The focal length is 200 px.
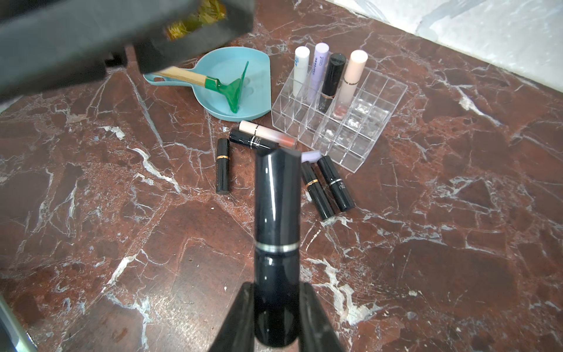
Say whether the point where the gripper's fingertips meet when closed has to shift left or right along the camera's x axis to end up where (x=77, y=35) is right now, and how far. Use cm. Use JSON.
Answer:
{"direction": "left", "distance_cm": 5.1}

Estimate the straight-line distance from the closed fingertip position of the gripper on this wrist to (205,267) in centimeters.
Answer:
19.1

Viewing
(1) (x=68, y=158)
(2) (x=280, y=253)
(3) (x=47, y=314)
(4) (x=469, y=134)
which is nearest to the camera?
(2) (x=280, y=253)

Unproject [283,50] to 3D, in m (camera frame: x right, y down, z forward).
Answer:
(0.017, -0.230, 0.384)

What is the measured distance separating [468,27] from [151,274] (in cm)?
64.2

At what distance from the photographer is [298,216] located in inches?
3.23

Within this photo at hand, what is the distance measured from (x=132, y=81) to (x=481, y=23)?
0.64m

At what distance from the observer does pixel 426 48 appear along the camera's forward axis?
0.37 metres

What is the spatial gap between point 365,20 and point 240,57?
0.874ft

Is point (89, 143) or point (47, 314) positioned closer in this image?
point (47, 314)

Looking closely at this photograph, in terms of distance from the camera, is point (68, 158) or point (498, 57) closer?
point (68, 158)

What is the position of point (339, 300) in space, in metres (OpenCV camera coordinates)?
(0.076, 0.136, 0.234)

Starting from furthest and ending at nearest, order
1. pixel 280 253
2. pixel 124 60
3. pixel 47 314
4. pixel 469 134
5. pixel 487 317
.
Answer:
pixel 469 134 > pixel 47 314 > pixel 487 317 > pixel 124 60 > pixel 280 253

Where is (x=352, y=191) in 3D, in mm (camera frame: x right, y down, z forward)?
(109, 19, 280)

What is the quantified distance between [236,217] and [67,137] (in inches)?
13.00

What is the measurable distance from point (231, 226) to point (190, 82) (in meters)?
0.23

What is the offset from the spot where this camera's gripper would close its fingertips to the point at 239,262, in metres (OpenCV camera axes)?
(-0.046, 0.052, 0.159)

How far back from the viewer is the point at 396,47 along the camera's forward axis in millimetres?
371

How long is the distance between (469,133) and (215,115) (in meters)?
0.40

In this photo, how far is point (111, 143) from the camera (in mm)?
329

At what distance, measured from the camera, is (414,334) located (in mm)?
219

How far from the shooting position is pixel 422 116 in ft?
1.04

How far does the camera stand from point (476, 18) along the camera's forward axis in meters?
0.35

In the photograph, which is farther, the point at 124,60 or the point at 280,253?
the point at 124,60

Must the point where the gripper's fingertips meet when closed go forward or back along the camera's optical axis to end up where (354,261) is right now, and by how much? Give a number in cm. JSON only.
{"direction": "forward", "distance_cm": 15.3}

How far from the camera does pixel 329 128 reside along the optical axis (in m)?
0.31

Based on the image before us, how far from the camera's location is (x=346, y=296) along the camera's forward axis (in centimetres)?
23.5
